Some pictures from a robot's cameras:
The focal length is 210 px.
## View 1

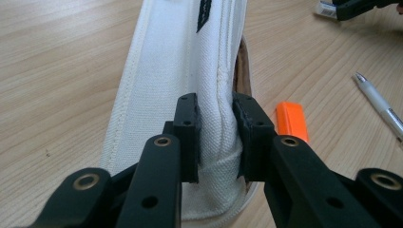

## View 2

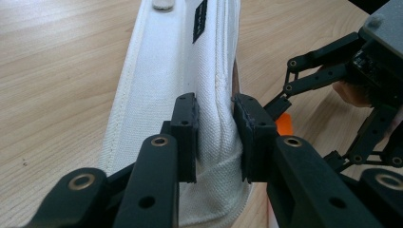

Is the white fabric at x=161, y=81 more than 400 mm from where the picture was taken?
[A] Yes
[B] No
[B] No
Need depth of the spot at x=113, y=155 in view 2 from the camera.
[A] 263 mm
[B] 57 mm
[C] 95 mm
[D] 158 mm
[D] 158 mm
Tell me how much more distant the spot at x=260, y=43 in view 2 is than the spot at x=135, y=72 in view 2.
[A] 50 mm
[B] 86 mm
[B] 86 mm
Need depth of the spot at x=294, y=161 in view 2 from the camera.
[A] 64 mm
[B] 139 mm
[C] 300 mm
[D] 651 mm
[A] 64 mm
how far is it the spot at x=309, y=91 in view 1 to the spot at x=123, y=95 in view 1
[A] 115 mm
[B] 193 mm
[B] 193 mm
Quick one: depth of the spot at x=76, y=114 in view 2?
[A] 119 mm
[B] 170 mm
[B] 170 mm
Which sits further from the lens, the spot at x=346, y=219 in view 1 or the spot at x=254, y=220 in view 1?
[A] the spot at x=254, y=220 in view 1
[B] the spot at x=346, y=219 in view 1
[A] the spot at x=254, y=220 in view 1
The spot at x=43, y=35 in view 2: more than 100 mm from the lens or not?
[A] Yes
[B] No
[A] Yes
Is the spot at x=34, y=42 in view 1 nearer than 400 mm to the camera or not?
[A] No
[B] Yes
[B] Yes
